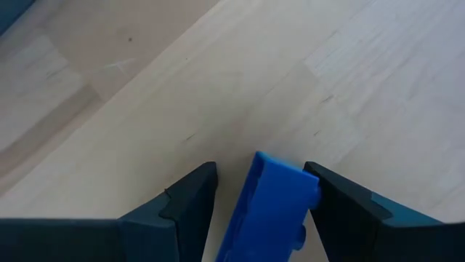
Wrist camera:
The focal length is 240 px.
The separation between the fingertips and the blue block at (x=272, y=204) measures 3.3 centimeters.
